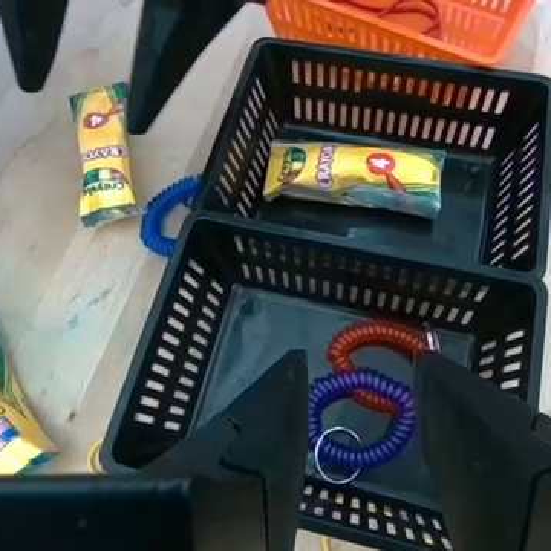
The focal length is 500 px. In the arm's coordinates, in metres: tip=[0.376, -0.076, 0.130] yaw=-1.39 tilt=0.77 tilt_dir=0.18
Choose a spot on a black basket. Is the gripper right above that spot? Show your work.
Black basket: pixel (219, 306)
Going straight down, the gripper lands at: (334, 437)
Error right in the picture ≈ -0.057 m
Error up in the picture ≈ 0.063 m
Picture right, in the arm's axes = (cos(yaw), sin(yaw)) = (cos(-1.39), sin(-1.39)) = (0.180, -0.984)
Picture up, in the arm's axes = (-sin(yaw), cos(yaw)) = (0.984, 0.180)
Move = error right × picture right + error up × picture up = -0.057 × (0.180, -0.984) + 0.063 × (0.984, 0.180) = (0.052, 0.067) m
Target = tip + move = (0.376, -0.076) + (0.052, 0.067) = (0.428, -0.009) m
Distance to move = √(0.052² + 0.067²) = 0.085 m
Lined up (within 0.02 m)? 0.085 ≥ 0.02, so no
